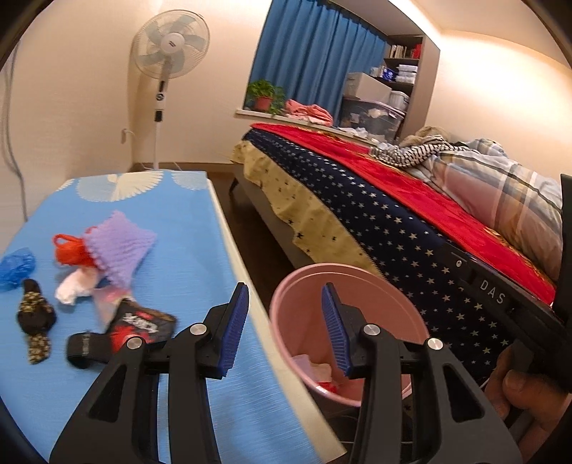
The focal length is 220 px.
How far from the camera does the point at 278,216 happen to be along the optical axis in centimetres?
68.7

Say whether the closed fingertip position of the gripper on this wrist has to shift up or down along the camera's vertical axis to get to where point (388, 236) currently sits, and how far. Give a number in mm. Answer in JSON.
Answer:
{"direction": "up", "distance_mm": 28}

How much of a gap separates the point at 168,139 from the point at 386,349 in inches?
63.68

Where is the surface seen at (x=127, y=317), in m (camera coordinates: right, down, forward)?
(-0.161, 0.086, 0.169)

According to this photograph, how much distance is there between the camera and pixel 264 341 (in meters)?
0.212

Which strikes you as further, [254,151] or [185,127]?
[185,127]

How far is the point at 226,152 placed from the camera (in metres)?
1.529

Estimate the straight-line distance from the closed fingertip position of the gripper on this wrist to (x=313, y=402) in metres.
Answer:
0.134

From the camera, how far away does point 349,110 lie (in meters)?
2.203

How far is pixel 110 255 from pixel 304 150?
0.570 m

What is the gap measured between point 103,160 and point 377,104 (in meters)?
2.351

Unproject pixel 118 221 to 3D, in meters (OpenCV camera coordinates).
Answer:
(-0.231, -0.017, 0.239)

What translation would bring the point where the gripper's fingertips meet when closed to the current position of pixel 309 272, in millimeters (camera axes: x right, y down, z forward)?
(38, 28, 219)

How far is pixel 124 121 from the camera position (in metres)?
0.882

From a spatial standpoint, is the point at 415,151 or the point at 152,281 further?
the point at 415,151

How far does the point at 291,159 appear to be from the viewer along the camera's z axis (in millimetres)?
643

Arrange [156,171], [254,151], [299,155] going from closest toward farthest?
[156,171], [299,155], [254,151]

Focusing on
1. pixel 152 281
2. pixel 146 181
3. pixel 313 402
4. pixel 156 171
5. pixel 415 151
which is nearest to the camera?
pixel 313 402

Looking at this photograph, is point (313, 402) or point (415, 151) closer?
point (313, 402)

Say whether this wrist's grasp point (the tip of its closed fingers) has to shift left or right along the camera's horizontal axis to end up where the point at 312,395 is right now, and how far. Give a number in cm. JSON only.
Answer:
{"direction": "right", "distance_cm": 2.7}

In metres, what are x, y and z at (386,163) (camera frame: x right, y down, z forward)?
(0.420, -0.293, 0.826)

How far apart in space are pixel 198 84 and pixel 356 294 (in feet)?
4.995

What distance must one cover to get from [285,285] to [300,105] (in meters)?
1.939

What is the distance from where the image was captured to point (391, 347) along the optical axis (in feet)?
0.212

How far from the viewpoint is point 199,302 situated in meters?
0.236

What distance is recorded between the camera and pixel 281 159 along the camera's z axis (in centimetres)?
70.2

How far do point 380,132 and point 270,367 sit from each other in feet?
8.135
